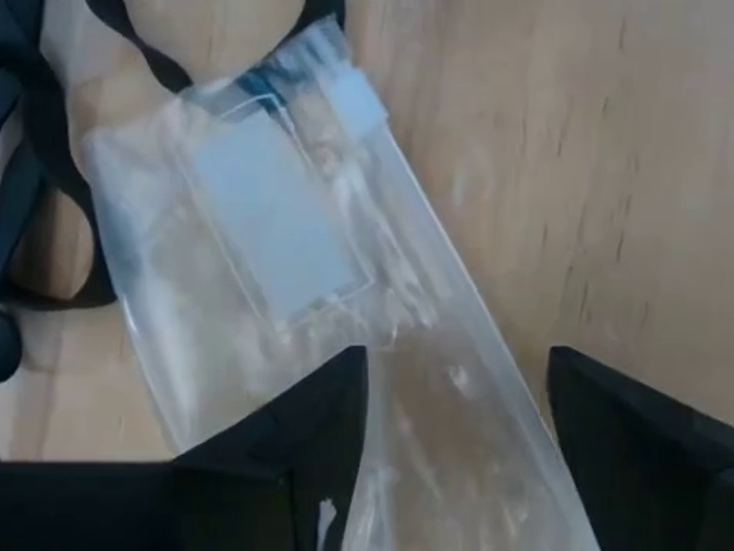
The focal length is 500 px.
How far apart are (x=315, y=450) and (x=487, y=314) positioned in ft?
0.19

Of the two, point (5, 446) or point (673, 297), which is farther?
point (5, 446)

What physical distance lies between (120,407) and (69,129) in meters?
0.09

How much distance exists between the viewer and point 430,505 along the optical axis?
116 millimetres

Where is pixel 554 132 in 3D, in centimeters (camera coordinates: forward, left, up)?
(11.0, -4.3, 3.3)

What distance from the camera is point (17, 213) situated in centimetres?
15.4

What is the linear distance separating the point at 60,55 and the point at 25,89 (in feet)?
0.06

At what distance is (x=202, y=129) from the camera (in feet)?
0.47

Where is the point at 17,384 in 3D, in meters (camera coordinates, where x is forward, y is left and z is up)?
(0.166, 0.113, -0.035)

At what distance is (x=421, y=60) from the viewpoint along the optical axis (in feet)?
0.40

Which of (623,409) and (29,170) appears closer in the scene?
(623,409)

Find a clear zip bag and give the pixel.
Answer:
(320, 291)

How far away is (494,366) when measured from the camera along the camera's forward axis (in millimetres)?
113

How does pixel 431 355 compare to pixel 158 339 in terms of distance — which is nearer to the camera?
pixel 431 355

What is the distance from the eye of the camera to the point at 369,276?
0.12 meters

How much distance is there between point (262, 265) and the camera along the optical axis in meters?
0.14

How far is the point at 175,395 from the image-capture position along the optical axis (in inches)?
5.66

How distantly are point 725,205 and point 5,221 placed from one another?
0.625ft
